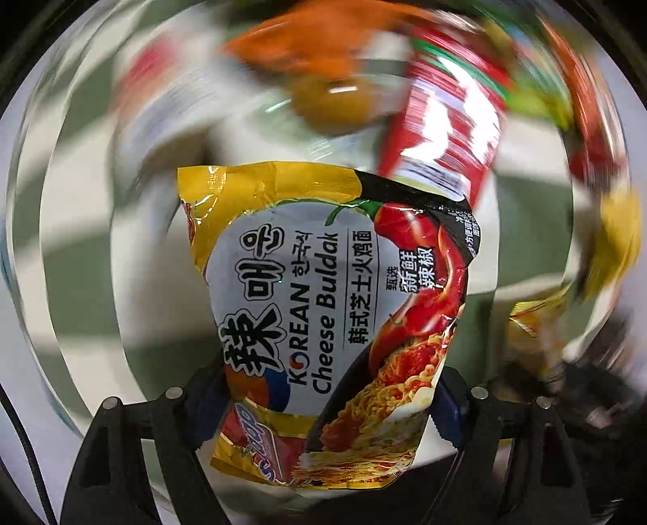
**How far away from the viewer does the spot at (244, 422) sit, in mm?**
~79 millimetres

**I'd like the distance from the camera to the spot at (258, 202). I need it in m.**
~0.076 metres

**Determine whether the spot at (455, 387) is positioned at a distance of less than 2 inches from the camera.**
no

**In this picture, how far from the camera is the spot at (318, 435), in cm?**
~7.2 centimetres

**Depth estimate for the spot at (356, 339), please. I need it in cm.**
~6.9 centimetres

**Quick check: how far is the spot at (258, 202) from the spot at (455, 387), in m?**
~0.096 metres

